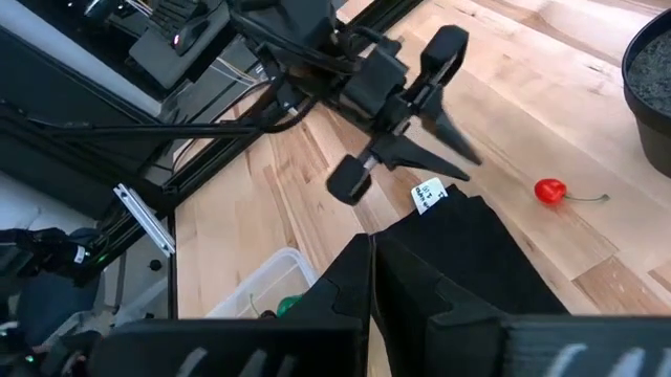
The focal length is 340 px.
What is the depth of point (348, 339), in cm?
3.5
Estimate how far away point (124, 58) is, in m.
3.322
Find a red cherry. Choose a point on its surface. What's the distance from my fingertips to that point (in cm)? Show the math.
Where the fingertips would meet: at (375, 247), depth ≈ 10.9 cm
Red cherry: at (550, 187), depth ≈ 30.1 cm
Ahead = object depth - fingertip depth = 30.1 - 10.9 = 19.2 cm
Right of the fingertips ≈ 17.5 cm
Down from the fingertips ≈ -2.0 cm
Total distance = √(ahead² + right² + down²) = √(19.2² + 17.5² + (-2.0)²) = 26.1 cm
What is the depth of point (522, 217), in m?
0.320
